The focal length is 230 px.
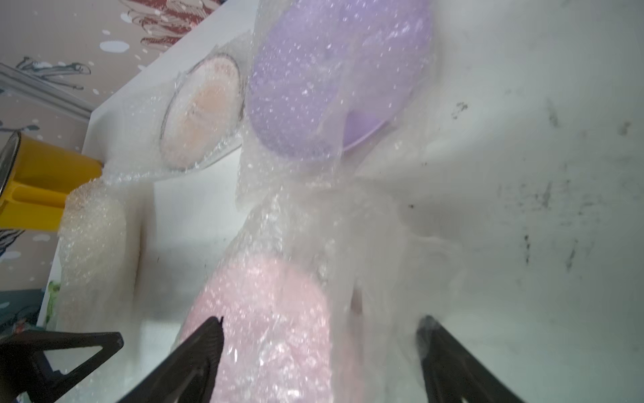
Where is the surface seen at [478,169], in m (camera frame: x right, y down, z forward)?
(0.117, -0.021, 0.166)

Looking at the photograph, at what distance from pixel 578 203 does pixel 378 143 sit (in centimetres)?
13.5

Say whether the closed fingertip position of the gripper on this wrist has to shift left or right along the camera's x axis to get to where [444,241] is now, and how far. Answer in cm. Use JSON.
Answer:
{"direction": "right", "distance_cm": 9.1}

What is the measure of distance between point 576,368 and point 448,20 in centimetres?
25.0

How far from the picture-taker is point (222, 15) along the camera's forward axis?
40.5 cm

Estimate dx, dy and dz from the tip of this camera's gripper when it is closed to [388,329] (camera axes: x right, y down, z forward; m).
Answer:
(0.051, 0.041, 0.075)

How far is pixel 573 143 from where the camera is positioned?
145 millimetres

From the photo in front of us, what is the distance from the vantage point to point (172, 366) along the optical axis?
67mm

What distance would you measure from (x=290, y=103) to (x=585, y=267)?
0.25m

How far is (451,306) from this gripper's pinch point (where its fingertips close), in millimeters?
110

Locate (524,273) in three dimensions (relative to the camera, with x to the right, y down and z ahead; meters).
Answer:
(0.129, 0.043, 0.142)

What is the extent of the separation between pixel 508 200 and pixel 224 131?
0.973 feet

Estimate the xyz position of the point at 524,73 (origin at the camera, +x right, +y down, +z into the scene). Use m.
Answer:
(0.151, -0.086, 0.166)

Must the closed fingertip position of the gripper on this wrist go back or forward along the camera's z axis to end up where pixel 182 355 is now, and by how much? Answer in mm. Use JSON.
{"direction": "back", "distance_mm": 24}

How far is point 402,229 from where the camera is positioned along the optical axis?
0.18m

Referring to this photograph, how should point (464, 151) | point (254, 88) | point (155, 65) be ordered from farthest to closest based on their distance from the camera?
point (155, 65) > point (254, 88) > point (464, 151)

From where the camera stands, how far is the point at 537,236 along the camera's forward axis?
0.468 feet

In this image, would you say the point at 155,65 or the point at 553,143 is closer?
the point at 553,143

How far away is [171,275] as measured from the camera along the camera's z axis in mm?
305

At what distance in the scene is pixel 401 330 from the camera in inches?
6.53

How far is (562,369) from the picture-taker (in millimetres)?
126

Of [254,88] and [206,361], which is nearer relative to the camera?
[206,361]

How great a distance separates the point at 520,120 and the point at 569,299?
0.363ft

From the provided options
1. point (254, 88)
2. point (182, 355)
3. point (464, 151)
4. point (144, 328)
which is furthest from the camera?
point (144, 328)

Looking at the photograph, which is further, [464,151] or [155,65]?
[155,65]

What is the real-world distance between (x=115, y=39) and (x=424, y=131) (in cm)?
68.7

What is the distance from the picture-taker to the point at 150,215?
0.36m
